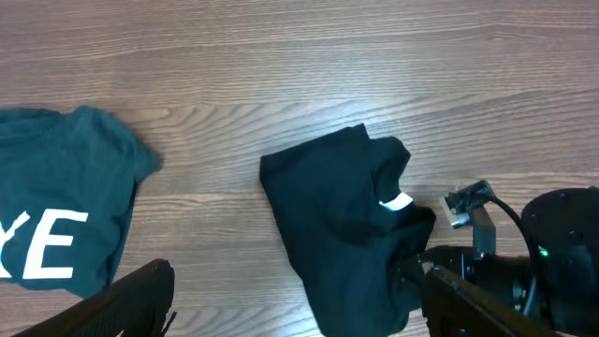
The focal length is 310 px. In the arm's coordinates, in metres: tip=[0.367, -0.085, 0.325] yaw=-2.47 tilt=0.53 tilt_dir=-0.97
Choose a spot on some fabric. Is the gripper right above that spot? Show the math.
Fabric: pixel (329, 179)
Going straight down, the gripper lands at: (290, 211)
Offset right in the image ≈ 0.055 m
Offset up in the image ≈ 0.043 m
Image right, in the arm's axes = (cos(yaw), sin(yaw)) = (cos(-2.47), sin(-2.47)) = (-0.783, -0.622)
Image up, in the arm's axes = (-sin(yaw), cos(yaw)) = (0.622, -0.783)
Move = offset right * image right + offset up * image up = 0.055 * (-0.783, -0.622) + 0.043 * (0.622, -0.783) = (-0.016, -0.068) m
Target = tip + move = (0.367, -0.085) + (-0.016, -0.068) = (0.351, -0.153) m
Length of the move = sqrt((-0.016)^2 + (-0.068)^2) = 0.070 m
Lined up (within 0.02 m)? 0.070 >= 0.02, so no
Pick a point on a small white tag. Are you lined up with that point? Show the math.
Small white tag: pixel (404, 199)
Going straight down, the gripper lands at: (290, 211)
Offset right in the image ≈ 0.157 m
Offset up in the image ≈ 0.016 m
Image right, in the arm's axes = (cos(yaw), sin(yaw)) = (cos(-2.47), sin(-2.47)) = (-0.783, -0.622)
Image up, in the arm's axes = (-sin(yaw), cos(yaw)) = (0.622, -0.783)
Move = offset right * image right + offset up * image up = 0.157 * (-0.783, -0.622) + 0.016 * (0.622, -0.783) = (-0.113, -0.110) m
Target = tip + move = (0.367, -0.085) + (-0.113, -0.110) = (0.254, -0.195) m
Length of the move = sqrt((-0.113)^2 + (-0.110)^2) = 0.158 m
Lined up (within 0.02 m)? 0.158 >= 0.02, so no
